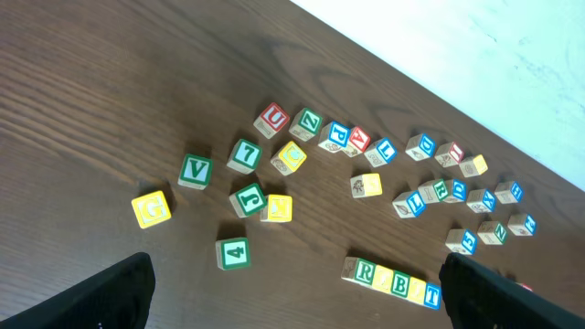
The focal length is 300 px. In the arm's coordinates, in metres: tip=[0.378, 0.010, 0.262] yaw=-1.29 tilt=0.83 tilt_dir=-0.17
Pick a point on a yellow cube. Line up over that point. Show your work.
Yellow cube: pixel (149, 205)
Going straight down, the gripper lands at: (189, 252)
Offset right in the picture ≈ -0.047 m
Offset up in the picture ≈ 0.047 m
Picture right, in the arm's axes = (cos(yaw), sin(yaw)) = (cos(-1.29), sin(-1.29)) = (0.277, -0.961)
Picture up, in the arm's axes = (-sin(yaw), cos(yaw)) = (0.961, 0.277)
Move = offset right × picture right + offset up × picture up = -0.047 × (0.277, -0.961) + 0.047 × (0.961, 0.277) = (0.032, 0.058) m
Target = tip + move = (0.378, 0.010) + (0.032, 0.058) = (0.410, 0.068) m
Distance to move = √(0.032² + 0.058²) = 0.066 m
Lined up already (within 0.02 m)? 0.066 ≥ 0.02, so no
